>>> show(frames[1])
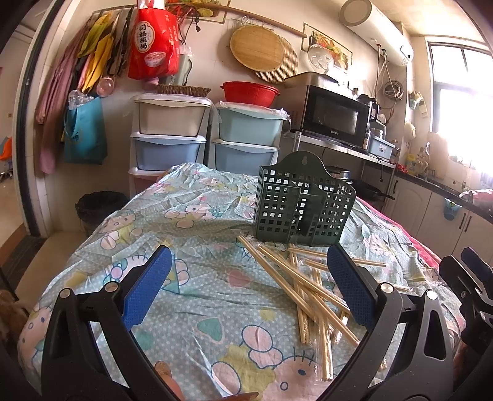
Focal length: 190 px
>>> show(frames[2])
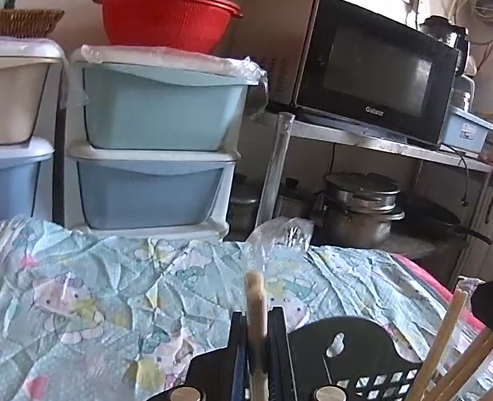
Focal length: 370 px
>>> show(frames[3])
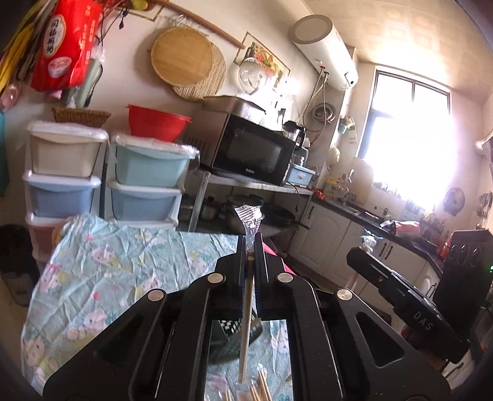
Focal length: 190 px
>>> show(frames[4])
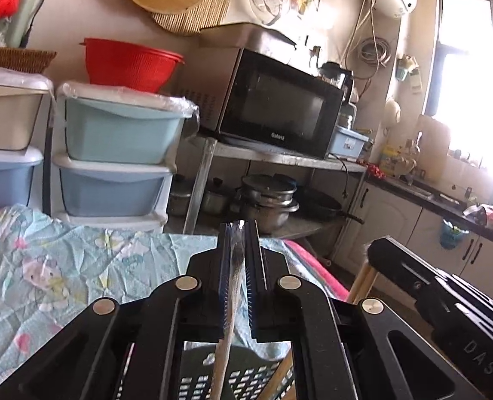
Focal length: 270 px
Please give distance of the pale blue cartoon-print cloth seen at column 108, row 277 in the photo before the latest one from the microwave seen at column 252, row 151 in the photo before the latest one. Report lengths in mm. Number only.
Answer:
754
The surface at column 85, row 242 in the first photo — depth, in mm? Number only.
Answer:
218
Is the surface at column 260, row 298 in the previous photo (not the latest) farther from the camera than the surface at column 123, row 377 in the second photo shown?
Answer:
no
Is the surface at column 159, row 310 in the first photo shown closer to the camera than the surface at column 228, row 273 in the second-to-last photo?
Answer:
no
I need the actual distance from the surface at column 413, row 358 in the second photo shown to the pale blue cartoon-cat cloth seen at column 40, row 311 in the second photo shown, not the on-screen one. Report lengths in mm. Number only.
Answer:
447
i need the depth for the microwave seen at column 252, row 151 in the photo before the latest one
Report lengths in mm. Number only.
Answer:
863
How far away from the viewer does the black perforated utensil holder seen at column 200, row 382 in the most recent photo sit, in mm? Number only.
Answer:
192
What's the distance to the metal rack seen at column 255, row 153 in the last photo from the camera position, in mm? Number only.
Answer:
783
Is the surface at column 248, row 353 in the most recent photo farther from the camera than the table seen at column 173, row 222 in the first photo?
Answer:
no
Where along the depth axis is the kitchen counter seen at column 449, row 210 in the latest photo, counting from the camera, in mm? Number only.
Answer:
1151
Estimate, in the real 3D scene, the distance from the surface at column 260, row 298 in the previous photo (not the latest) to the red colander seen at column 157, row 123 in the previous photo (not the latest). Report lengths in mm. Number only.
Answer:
696
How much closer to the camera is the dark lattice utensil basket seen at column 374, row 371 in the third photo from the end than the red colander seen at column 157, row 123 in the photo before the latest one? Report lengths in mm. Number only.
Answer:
394
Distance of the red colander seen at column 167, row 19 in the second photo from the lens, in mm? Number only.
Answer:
591
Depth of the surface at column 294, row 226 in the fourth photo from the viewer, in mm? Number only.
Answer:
1252
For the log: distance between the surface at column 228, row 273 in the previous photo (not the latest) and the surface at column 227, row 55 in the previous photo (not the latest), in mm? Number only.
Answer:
1268
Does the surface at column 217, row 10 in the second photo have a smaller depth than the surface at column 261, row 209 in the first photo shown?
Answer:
no
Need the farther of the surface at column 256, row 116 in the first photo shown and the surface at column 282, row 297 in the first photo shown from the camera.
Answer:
surface at column 256, row 116 in the first photo shown
